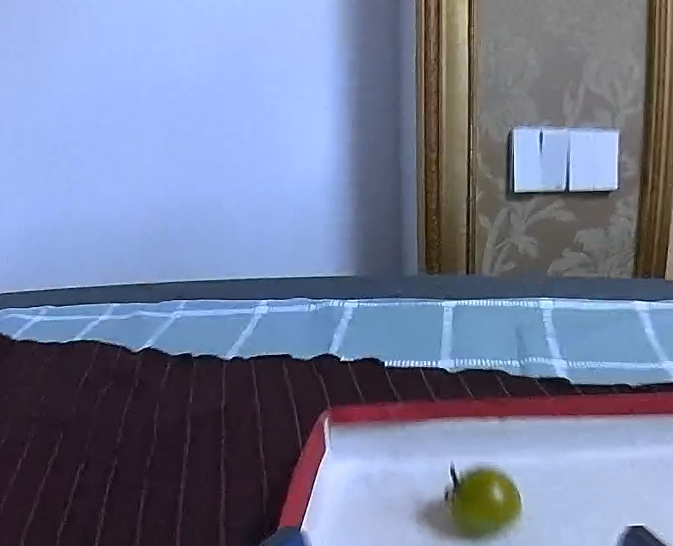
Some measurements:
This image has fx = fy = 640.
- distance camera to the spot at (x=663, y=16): 83 cm
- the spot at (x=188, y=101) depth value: 90 cm
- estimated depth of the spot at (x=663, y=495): 31 cm
